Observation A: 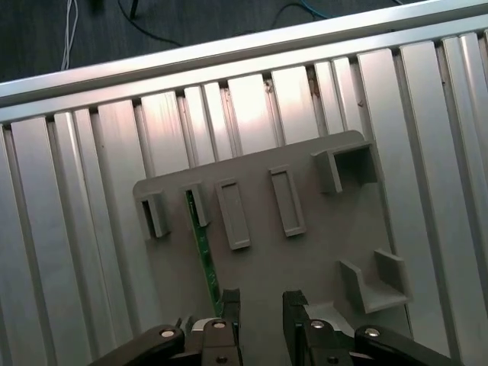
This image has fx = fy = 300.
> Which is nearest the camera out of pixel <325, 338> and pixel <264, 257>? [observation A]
Pixel <325, 338>
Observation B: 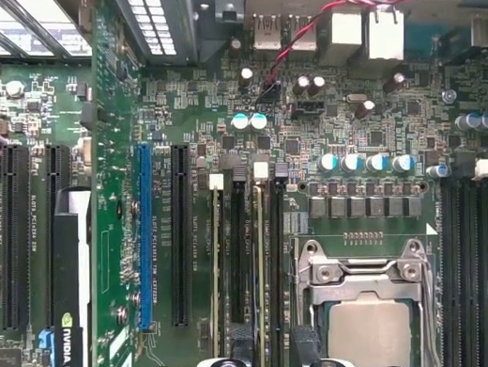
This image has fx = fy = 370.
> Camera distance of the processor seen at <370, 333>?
18.7 cm
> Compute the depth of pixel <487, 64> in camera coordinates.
20.7 cm
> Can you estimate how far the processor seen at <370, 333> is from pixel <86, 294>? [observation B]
14.1 cm
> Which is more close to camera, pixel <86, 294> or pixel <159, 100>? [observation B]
Pixel <86, 294>
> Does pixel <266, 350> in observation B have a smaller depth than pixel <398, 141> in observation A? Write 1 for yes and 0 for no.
1
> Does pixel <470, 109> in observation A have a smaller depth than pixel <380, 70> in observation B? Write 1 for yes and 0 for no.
0
